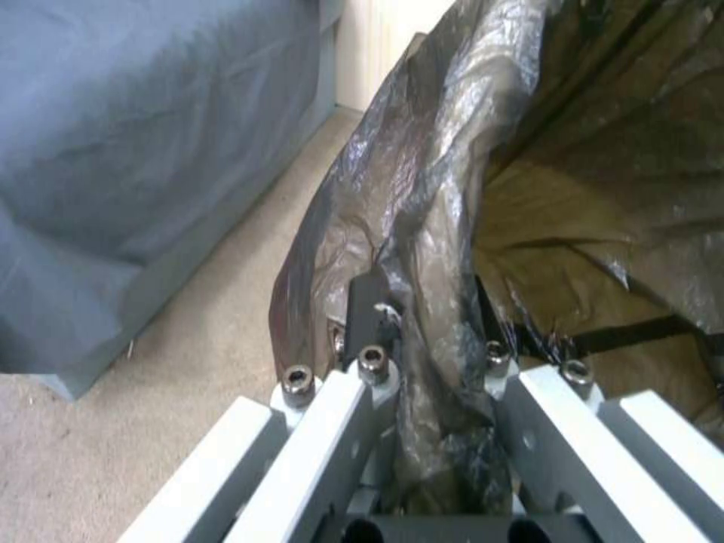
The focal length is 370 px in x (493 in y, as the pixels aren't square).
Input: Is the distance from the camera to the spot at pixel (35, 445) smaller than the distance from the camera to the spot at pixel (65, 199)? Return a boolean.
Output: false
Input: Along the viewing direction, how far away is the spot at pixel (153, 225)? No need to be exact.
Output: 457 millimetres
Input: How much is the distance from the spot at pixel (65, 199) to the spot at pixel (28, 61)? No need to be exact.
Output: 136 millimetres
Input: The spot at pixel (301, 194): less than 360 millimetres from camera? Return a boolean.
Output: false
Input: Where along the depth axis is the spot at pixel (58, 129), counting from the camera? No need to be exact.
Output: 345 millimetres
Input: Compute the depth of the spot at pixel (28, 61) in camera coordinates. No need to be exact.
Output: 386 millimetres
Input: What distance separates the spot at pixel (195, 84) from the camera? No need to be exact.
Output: 469 millimetres
